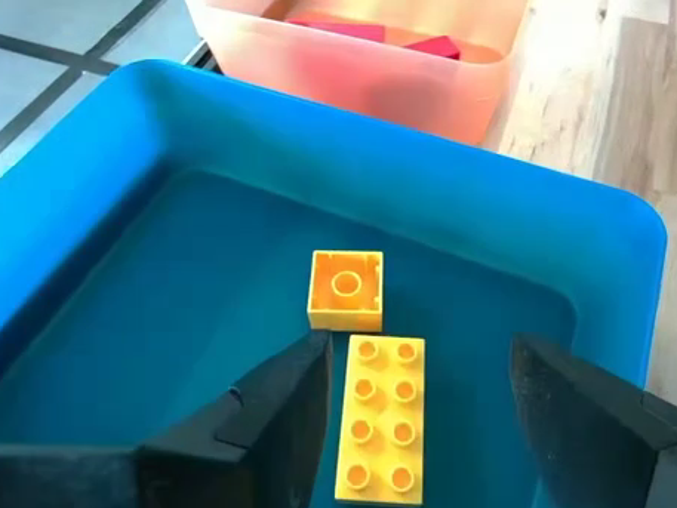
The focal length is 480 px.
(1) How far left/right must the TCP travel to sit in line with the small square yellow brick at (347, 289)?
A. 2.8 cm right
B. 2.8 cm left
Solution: B.
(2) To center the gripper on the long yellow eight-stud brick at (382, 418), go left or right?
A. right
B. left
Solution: B.
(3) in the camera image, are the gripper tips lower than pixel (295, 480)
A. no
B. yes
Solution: A.
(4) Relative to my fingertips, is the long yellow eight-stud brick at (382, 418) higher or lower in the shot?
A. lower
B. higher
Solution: A.
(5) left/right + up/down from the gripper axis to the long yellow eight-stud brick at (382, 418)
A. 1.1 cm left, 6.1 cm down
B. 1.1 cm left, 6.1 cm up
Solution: A.
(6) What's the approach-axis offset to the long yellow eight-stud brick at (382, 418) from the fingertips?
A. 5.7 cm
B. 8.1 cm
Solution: A.
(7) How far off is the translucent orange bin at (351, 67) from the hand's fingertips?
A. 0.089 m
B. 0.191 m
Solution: B.
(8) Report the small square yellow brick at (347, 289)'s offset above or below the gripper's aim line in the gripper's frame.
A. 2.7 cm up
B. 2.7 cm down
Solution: B.
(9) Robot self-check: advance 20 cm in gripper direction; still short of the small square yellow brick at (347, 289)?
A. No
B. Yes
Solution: A.
